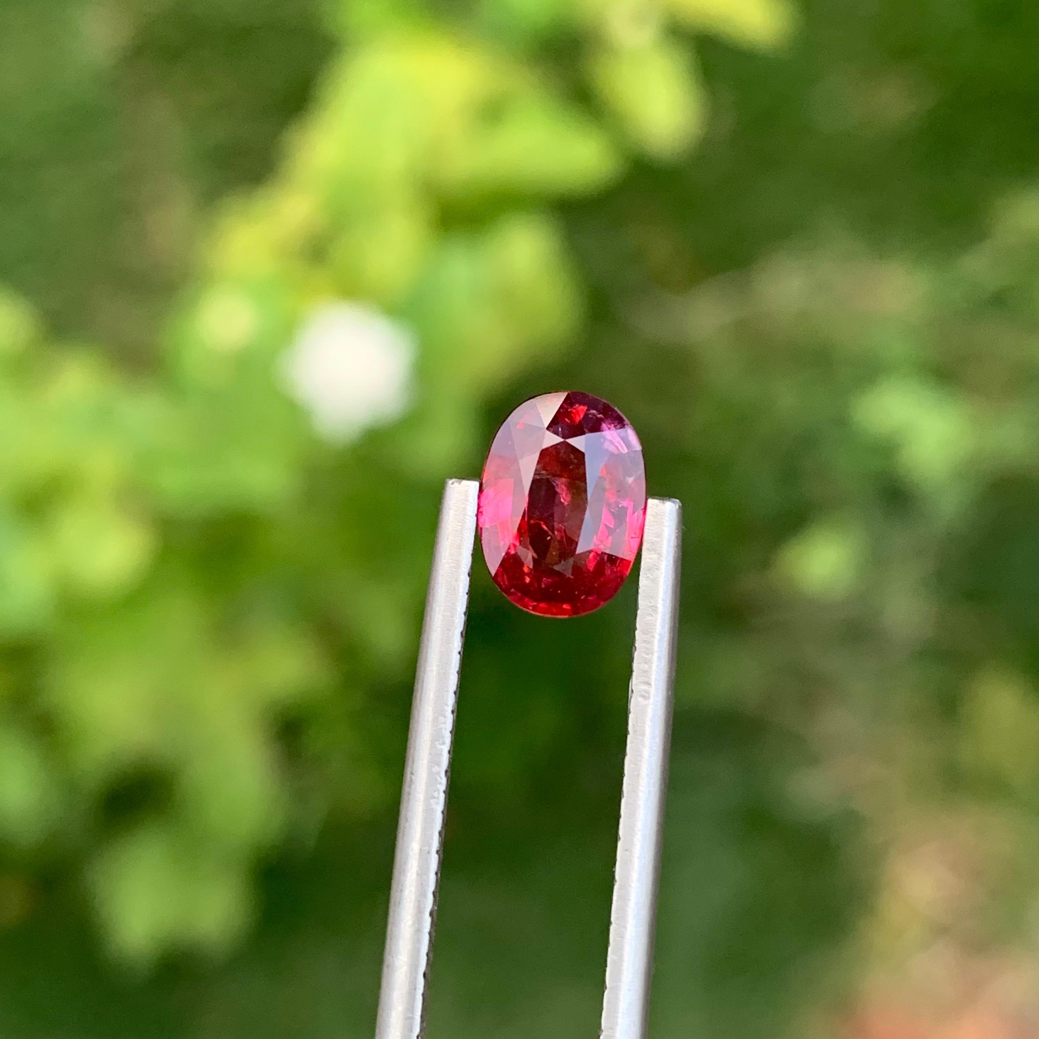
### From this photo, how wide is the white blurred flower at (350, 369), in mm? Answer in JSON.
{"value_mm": 28}

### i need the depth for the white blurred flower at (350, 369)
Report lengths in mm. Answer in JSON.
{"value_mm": 336}

